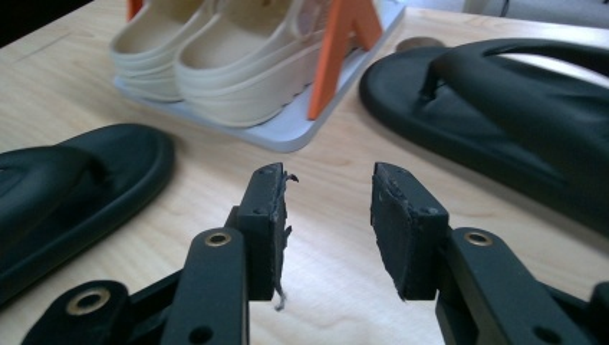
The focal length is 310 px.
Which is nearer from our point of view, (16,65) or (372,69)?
(372,69)

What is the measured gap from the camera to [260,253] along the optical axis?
7.5 centimetres

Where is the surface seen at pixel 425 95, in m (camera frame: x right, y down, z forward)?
(0.094, -0.059, 0.239)

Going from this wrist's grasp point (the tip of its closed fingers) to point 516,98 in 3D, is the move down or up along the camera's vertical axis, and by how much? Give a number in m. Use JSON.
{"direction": "up", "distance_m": 0.047}

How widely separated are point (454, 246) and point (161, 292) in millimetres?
63

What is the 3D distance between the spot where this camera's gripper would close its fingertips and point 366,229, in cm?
9.5

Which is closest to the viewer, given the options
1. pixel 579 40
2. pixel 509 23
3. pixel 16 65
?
pixel 579 40

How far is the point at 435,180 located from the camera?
0.697 ft

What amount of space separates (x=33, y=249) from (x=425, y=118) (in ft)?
0.894

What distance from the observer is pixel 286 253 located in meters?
0.194

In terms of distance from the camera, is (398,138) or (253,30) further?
(253,30)

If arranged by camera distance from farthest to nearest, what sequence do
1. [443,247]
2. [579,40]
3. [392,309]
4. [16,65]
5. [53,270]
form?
[16,65] → [579,40] → [53,270] → [392,309] → [443,247]

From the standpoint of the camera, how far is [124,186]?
0.735ft

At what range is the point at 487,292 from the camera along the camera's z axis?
54 mm

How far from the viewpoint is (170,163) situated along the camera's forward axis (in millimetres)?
245

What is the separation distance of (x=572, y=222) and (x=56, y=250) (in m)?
0.316

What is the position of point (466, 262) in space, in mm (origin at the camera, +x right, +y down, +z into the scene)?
(32, 18, 62)

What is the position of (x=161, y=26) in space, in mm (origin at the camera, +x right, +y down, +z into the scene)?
(-141, -144, 308)

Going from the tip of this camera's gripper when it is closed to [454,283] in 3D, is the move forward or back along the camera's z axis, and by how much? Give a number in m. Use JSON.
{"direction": "back", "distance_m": 0.043}

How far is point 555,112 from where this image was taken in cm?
16.2

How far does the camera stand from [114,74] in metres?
0.364

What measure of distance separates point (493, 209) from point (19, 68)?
558 mm

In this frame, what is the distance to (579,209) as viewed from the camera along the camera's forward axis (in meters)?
0.172

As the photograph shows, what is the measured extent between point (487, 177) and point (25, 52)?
58.8 centimetres

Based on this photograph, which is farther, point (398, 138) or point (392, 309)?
point (398, 138)

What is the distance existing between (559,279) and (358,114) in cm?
17.1

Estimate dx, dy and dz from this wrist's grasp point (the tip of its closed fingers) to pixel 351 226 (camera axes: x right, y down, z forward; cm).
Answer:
(2.1, 2.8, 8.7)
